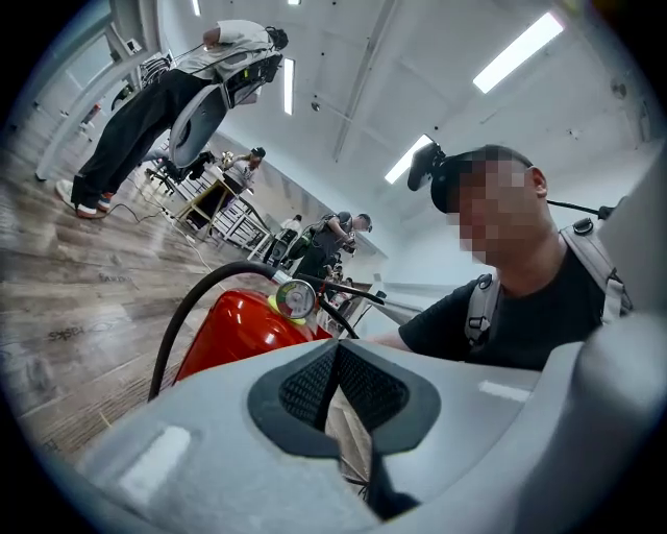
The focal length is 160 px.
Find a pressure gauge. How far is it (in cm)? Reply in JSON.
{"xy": [295, 297], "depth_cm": 14.3}
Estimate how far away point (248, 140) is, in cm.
327.6
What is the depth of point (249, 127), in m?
3.24
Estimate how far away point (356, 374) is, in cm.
8.6
